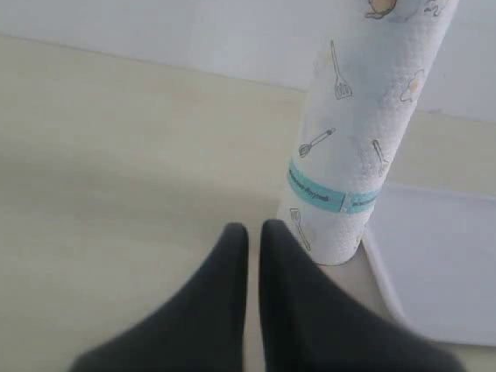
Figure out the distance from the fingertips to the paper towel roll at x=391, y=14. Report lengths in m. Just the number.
0.203

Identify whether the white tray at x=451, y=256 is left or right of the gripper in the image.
right

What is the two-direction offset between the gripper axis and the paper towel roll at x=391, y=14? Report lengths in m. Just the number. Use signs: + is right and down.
[0.081, -0.061]

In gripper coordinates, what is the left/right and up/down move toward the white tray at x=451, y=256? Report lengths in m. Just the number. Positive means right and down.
[0.186, 0.161]

